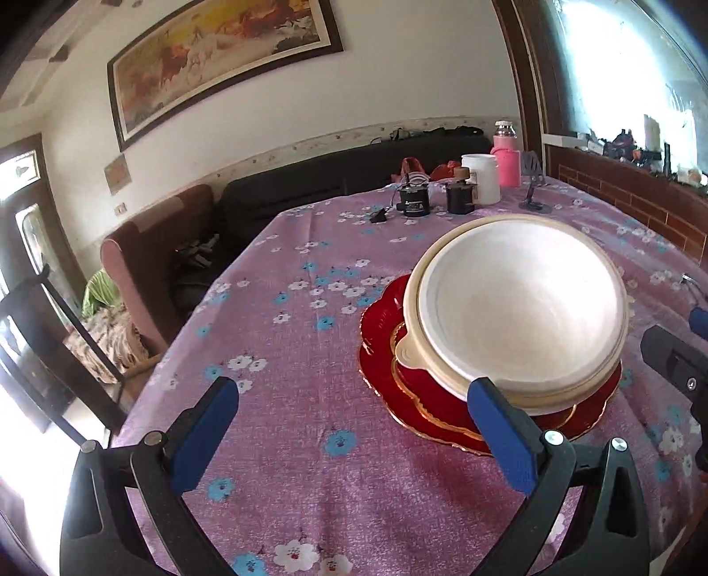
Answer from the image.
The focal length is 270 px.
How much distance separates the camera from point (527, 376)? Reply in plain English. Maybe 11.4 cm.
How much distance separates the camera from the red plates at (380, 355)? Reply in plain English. Maybe 17.6 cm.
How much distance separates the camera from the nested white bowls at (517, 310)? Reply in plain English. Maybe 16.2 cm.
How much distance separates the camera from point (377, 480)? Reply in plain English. Maybe 14.2 cm.
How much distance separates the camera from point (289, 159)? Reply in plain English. Maybe 163.4 cm.
